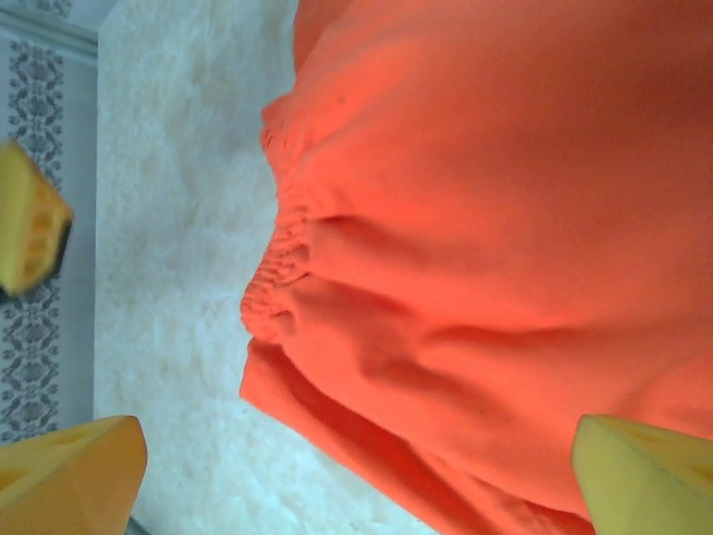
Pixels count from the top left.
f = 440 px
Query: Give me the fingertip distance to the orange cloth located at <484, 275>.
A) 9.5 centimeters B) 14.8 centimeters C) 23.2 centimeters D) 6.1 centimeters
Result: A) 9.5 centimeters
